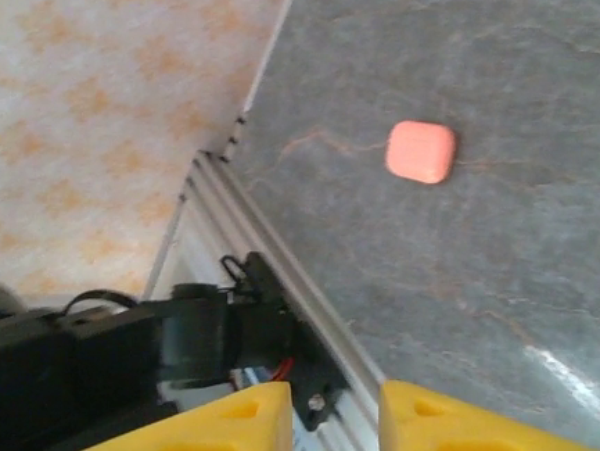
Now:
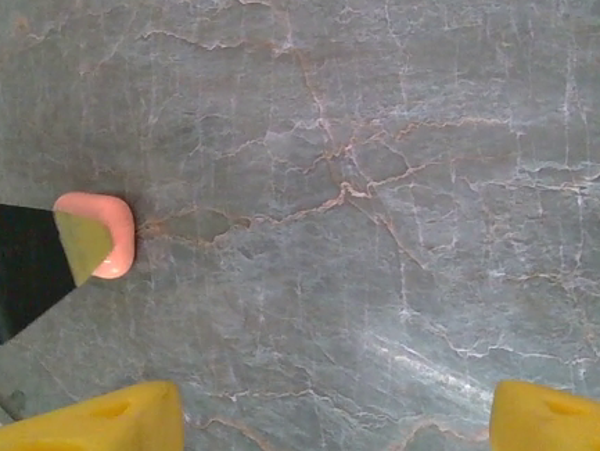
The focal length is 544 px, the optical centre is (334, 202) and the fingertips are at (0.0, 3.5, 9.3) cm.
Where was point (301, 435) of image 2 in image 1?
[564, 339]
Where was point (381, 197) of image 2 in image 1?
out of view
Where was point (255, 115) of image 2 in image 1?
out of view
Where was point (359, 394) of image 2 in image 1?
out of view
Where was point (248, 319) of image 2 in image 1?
[546, 249]
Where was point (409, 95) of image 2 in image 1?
out of view
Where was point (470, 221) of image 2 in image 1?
out of view
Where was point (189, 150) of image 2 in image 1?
[535, 118]
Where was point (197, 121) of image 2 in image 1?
[551, 99]
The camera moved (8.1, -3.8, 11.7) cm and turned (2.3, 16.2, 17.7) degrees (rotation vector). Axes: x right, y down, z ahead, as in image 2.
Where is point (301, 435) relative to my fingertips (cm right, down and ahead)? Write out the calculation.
Match in image 1: (564, 339)
Lens distortion: small
With the camera's turn undone = (564, 339) rotated by (-2.3, -16.2, -17.7) degrees = (432, 301)
Shift in y = 301 - 435 = -134 px
Pixels from centre = 301 - 202 = 99 px
Depth = (focal length × move down - pixels from centre × move ahead) / shift = (544 × (-3.8) - 99 × 11.7) / (-134) = (-2067.2 - 1158.3) / (-134) = -3225.5 / (-134) = 24.1 cm
Right of the camera = (x - centre x) × depth / focal length = (301 - 334) × 24.1 / 544 = -1.5 cm
Down from the camera = (y - centre y) × depth / focal length = (435 - 202) × 24.1 / 544 = 10.3 cm
Offset = (right, down, depth) - fingertips = (-1.5, 10.3, 24.1) - (0.0, 3.5, 9.3) = (-1.5, 6.8, 14.8) cm
Is that point where the fingertips would close? no
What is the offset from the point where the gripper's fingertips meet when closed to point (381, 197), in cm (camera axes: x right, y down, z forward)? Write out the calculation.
Match in image 1: out of view, so can't triangulate
Depth by eye ≈ 20.8 cm
Right of the camera = (x - centre x) × depth / focal length = (381 - 334) × 20.8 / 544 = 1.8 cm
Down from the camera = (y - centre y) × depth / focal length = (197 - 202) × 20.8 / 544 = -0.2 cm
Offset = (right, down, depth) - fingertips = (1.8, -0.2, 20.8) - (0.0, 3.5, 9.3) = (1.8, -3.7, 11.5) cm
Is that point where the fingertips would close? no
